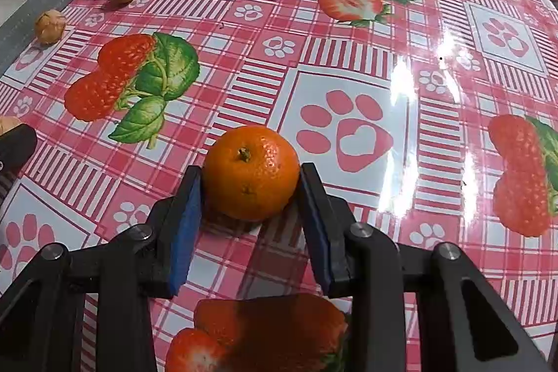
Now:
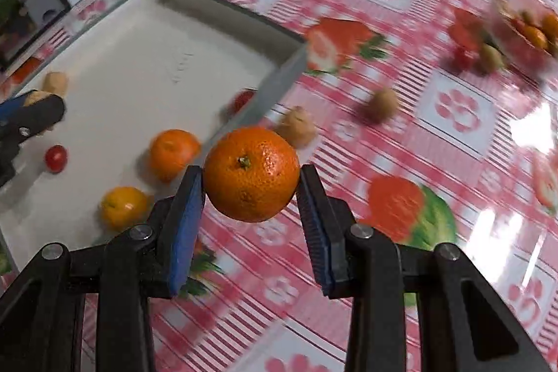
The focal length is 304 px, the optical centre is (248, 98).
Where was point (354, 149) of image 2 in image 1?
[97, 29]
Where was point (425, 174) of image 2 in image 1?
[161, 25]
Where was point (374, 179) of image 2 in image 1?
[107, 43]
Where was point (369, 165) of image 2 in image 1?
[107, 34]
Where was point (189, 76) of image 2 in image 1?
out of view
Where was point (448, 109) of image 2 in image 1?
out of view
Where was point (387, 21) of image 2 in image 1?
out of view
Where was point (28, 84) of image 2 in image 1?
out of view
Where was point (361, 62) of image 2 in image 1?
out of view
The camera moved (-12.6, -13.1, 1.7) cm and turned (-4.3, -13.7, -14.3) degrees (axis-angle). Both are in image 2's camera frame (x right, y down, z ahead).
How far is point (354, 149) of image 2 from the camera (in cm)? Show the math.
Same point in image 1: (97, 29)
Lens distortion: too large to triangulate
Depth by eye ~ 21.3 cm
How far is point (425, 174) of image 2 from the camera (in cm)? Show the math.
Same point in image 1: (161, 25)
Lens distortion: too large to triangulate
Depth by eye ~ 19.1 cm
